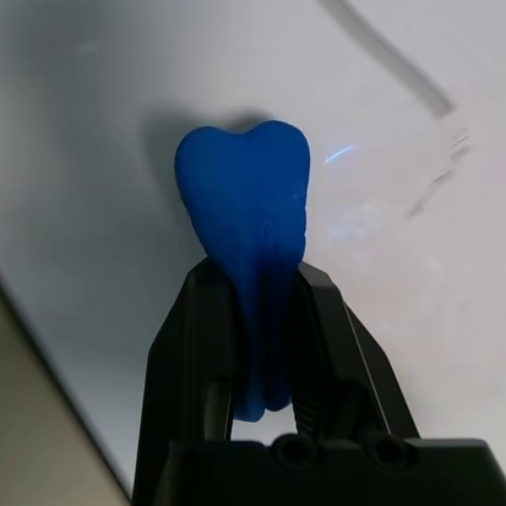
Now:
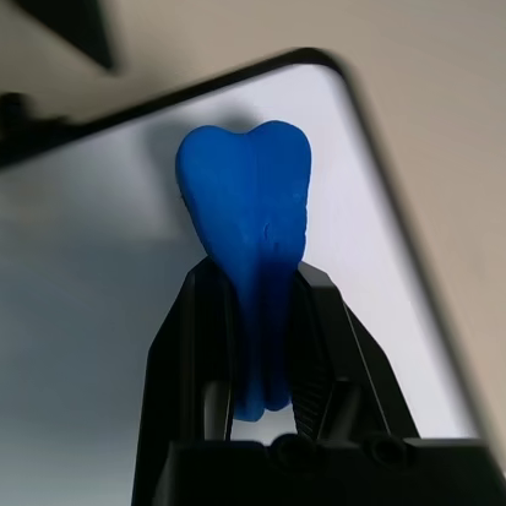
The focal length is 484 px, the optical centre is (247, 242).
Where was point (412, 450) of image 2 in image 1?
on the gripper
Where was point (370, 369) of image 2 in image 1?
on the gripper
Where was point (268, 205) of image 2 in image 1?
moved
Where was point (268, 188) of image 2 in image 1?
moved
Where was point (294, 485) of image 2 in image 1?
on the gripper
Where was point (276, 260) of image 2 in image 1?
moved
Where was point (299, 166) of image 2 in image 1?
moved
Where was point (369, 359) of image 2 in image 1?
on the gripper
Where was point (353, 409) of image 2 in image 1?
on the gripper
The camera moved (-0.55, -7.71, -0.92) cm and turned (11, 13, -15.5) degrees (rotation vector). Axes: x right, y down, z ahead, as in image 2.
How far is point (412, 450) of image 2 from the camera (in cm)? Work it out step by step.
Match in image 1: it moves with the camera, so can't triangulate
Estimated depth ≈ 6.9 cm
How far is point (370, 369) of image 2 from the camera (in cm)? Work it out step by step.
Match in image 1: it moves with the camera, so can't triangulate
Estimated depth ≈ 9.1 cm
